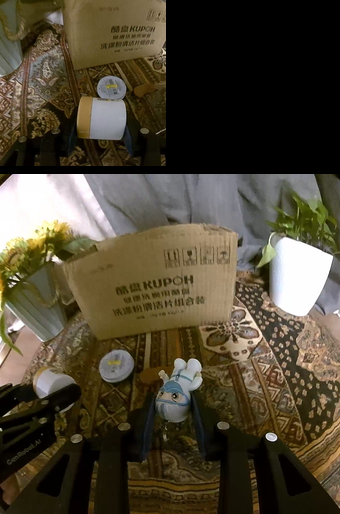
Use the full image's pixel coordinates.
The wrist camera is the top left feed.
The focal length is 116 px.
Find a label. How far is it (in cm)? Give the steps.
Location: (111, 88)
Edge pixels: (96, 85), (126, 89)
Size in pixels = sqrt((126 - 96)^2 + (89 - 85)^2) = 30 px
Real size: about 4.9 cm
Distance = focal length * real size / size in pixels = 116 * 4.9 / 30 = 18.9 cm
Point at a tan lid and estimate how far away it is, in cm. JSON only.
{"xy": [84, 117], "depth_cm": 8.7}
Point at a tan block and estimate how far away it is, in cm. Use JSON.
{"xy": [142, 89], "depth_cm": 20.3}
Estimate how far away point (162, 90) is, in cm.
21.6
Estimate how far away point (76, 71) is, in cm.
23.2
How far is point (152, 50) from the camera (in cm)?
26.5
